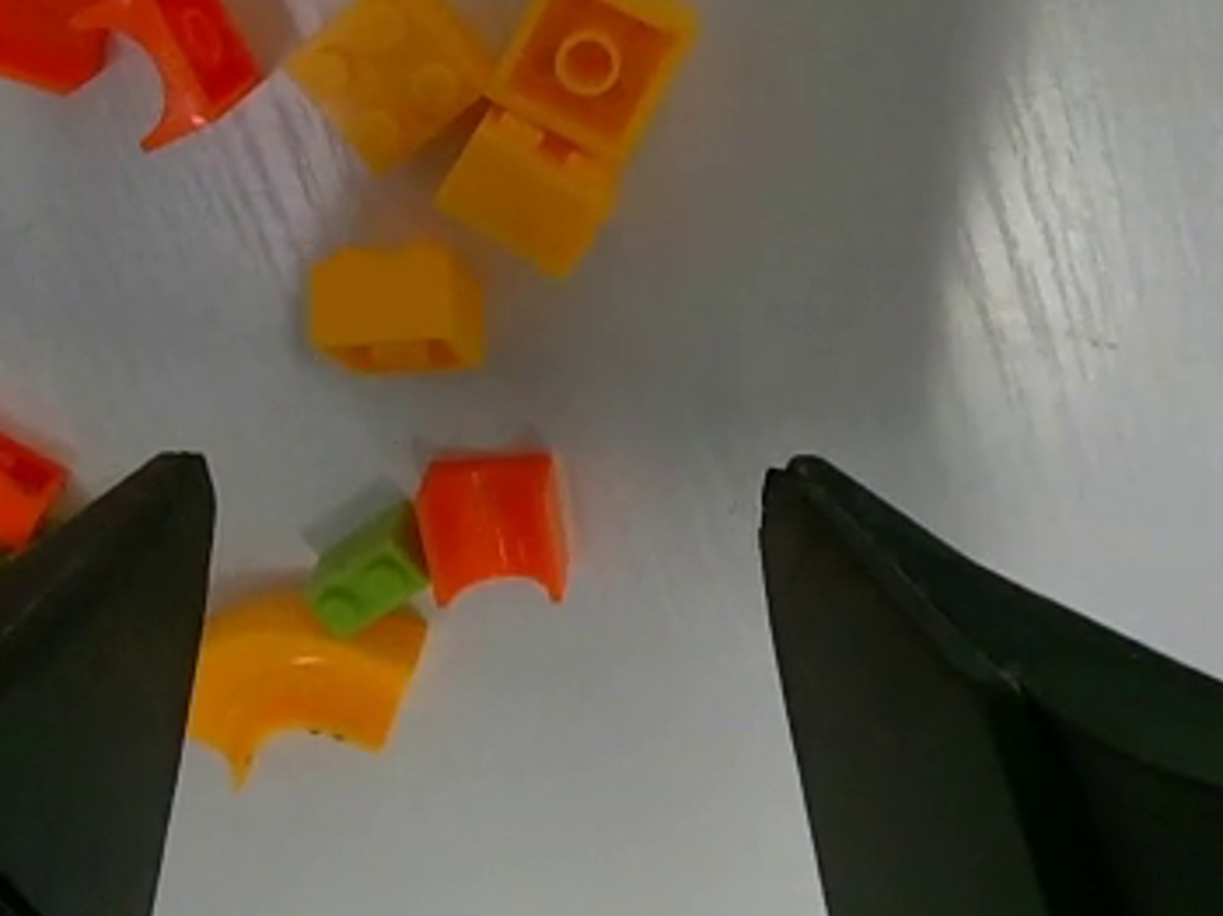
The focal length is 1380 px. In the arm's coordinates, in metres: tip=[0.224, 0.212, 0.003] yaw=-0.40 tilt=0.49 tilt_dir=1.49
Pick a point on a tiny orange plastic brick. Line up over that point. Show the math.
Tiny orange plastic brick: pixel (277, 676)
Going straight down, the gripper lands at: (509, 411)
Offset right in the picture ≈ -0.030 m
Offset up in the picture ≈ -0.038 m
Picture right, in the arm's axes = (cos(yaw), sin(yaw)) = (cos(-0.40), sin(-0.40)) = (0.921, -0.389)
Picture up, in the arm's axes = (-sin(yaw), cos(yaw)) = (0.389, 0.921)
Move = offset right × picture right + offset up × picture up = -0.030 × (0.921, -0.389) + (-0.038) × (0.389, 0.921) = (-0.042, -0.023) m
Goal = tip + move = (0.224, 0.212) + (-0.042, -0.023) = (0.182, 0.189) m
Length of the move = √((-0.042)² + (-0.023)²) = 0.048 m
Already lined up (within 0.02 m)? 0.048 ≥ 0.02, so no
